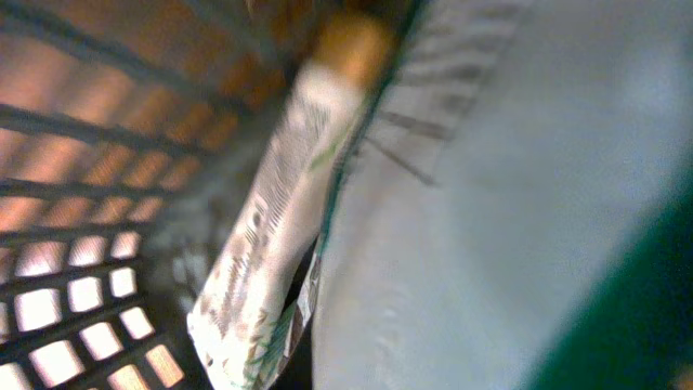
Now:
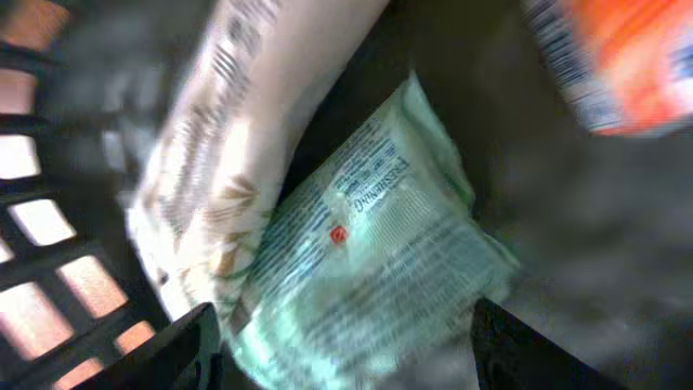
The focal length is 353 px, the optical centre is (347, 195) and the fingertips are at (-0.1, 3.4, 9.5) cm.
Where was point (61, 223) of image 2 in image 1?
[146, 323]
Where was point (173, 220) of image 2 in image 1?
[220, 326]
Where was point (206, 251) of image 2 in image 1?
[239, 347]
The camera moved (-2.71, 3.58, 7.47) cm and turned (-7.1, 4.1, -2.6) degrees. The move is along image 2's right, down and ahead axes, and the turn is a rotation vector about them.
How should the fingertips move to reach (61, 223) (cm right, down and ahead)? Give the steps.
Match in image 1: (146, 323)
Lens distortion: small
With the camera's turn undone = (146, 323) rotated by (7.1, -4.1, 2.6) degrees = (114, 270)
Disparity in x = 114 − 61 = 53 px
Pixels from centre = 114 − 347 = -233 px
Depth = (focal length × move right − pixels from centre × move ahead) / disparity = (353 × (-2.71) − (-233) × 7.47) / 53 = (-956.63 − (-1740.51)) / 53 = 783.88 / 53 = 14.8 cm
Right of the camera ≈ -12.2 cm
Down from the camera ≈ 1.2 cm
From the fingertips = (right, down, depth) − fingertips = (-12.2, 1.2, 14.8) − (-0.1, 3.4, 9.5) = (-12.1, -2.2, 5.3) cm
Between the fingers? no
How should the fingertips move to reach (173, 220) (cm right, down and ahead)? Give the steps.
Match in image 1: (220, 326)
Lens distortion: small
With the camera's turn undone = (220, 326) rotated by (7.1, -4.1, 2.6) degrees = (191, 275)
Disparity in y = 275 − 220 = 55 px
Pixels from centre = 275 − 195 = 80 px
Depth = (focal length × move down − pixels from centre × move ahead) / disparity = (353 × 3.58 − 80 × 7.47) / 55 = (1263.74 − 597.6) / 55 = 666.14 / 55 = 12.1 cm
Right of the camera = (x − centre x) × depth / focal length = (173 − 347) × 12.1 / 353 = -6.0 cm
Down from the camera = (y − centre y) × depth / focal length = (220 − 195) × 12.1 / 353 = 0.9 cm
From the fingertips = (right, down, depth) − fingertips = (-6.0, 0.9, 12.1) − (-0.1, 3.4, 9.5) = (-5.9, -2.5, 2.6) cm
Between the fingers? no
